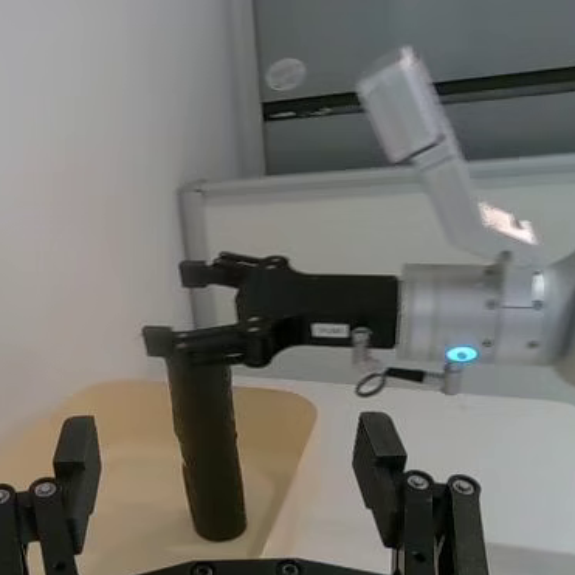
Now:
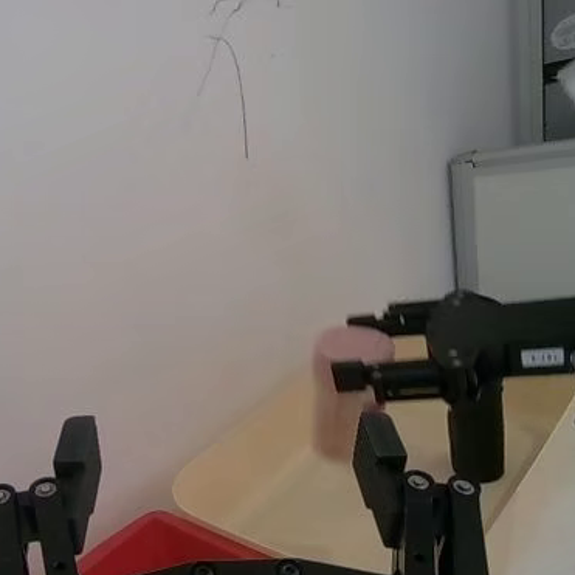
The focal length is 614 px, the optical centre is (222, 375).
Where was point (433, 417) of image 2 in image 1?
[173, 466]
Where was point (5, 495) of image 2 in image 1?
on the gripper
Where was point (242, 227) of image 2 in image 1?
out of view
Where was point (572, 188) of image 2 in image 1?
[294, 221]
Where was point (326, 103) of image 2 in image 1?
[33, 112]
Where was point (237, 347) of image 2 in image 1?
out of view
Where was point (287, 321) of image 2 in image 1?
out of view
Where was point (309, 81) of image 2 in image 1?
[10, 84]
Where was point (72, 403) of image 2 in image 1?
out of view
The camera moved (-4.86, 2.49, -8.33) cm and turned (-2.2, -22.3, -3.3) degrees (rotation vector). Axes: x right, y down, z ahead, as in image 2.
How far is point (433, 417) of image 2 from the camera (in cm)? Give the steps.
Same point in image 1: (173, 466)
Lens distortion: small
Without the rotation = (173, 466) rotated by (2.2, 22.3, 3.3) degrees = (413, 449)
Shift in y = 449 - 417 = 32 px
Pixels from centre = 449 - 375 = 74 px
Depth = (focal length × move down - pixels from centre × move ahead) / shift = (614 × 2.49 - 74 × (-8.33)) / 32 = (1528.86 - (-616.42)) / 32 = 2145.28 / 32 = 67.0 cm
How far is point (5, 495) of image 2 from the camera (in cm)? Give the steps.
Same point in image 1: it moves with the camera, so can't triangulate
Depth ≈ 15.0 cm
